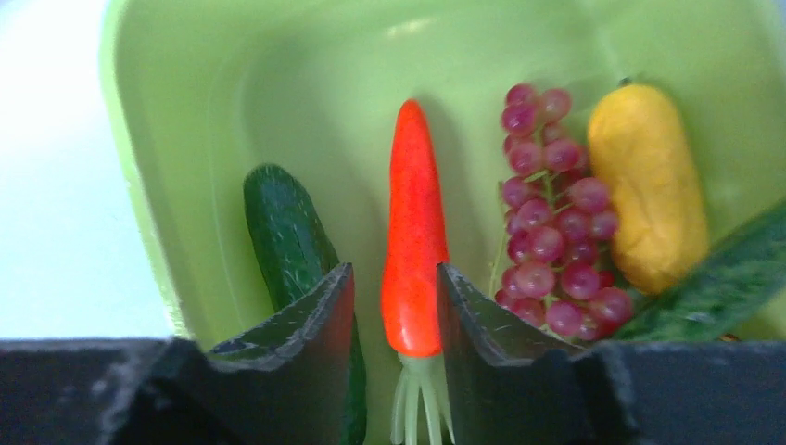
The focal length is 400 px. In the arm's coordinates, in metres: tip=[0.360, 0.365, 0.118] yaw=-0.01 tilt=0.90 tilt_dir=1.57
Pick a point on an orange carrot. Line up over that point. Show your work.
Orange carrot: pixel (416, 231)
Spot straight below the gripper: (396, 258)
Error right in the picture: about 0.011 m
Error up in the picture: about 0.014 m
Picture right, in the arm's axes = (cos(yaw), sin(yaw)) = (cos(-0.01), sin(-0.01)) = (1.000, -0.010)
Picture up, in the arm's axes = (-sin(yaw), cos(yaw)) = (0.010, 1.000)
Move = error right * picture right + error up * picture up = 0.011 * (1.000, -0.010) + 0.014 * (0.010, 1.000) = (0.011, 0.014) m
New position = tip + move = (0.360, 0.365) + (0.011, 0.014) = (0.371, 0.379) m
Distance to move = sqrt(0.011^2 + 0.014^2) = 0.018 m
Already lined up (within 0.02 m)? 0.018 < 0.02, so yes
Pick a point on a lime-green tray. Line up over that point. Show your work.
Lime-green tray: pixel (249, 82)
Spot straight below the gripper: (396, 258)
Error right in the picture: about -0.091 m
Error up in the picture: about 0.105 m
Picture right, in the arm's axes = (cos(yaw), sin(yaw)) = (cos(-0.01), sin(-0.01)) = (1.000, -0.010)
Picture up, in the arm's axes = (-sin(yaw), cos(yaw)) = (0.010, 1.000)
Move = error right * picture right + error up * picture up = -0.091 * (1.000, -0.010) + 0.105 * (0.010, 1.000) = (-0.090, 0.106) m
New position = tip + move = (0.360, 0.365) + (-0.090, 0.106) = (0.270, 0.471) m
Distance to move = sqrt((-0.090)^2 + 0.106^2) = 0.139 m
Already lined up (within 0.02 m)? 0.139 >= 0.02, so no
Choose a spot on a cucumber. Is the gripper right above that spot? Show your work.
Cucumber: pixel (735, 280)
Spot straight below the gripper: (396, 258)
Error right in the picture: about 0.141 m
Error up in the picture: about -0.006 m
Picture right, in the arm's axes = (cos(yaw), sin(yaw)) = (cos(-0.01), sin(-0.01)) = (1.000, -0.010)
Picture up, in the arm's axes = (-sin(yaw), cos(yaw)) = (0.010, 1.000)
Move = error right * picture right + error up * picture up = 0.141 * (1.000, -0.010) + (-0.006) * (0.010, 1.000) = (0.141, -0.007) m
New position = tip + move = (0.360, 0.365) + (0.141, -0.007) = (0.501, 0.358) m
Distance to move = sqrt(0.141^2 + (-0.007)^2) = 0.141 m
Lined up (within 0.02 m)? 0.141 >= 0.02, so no
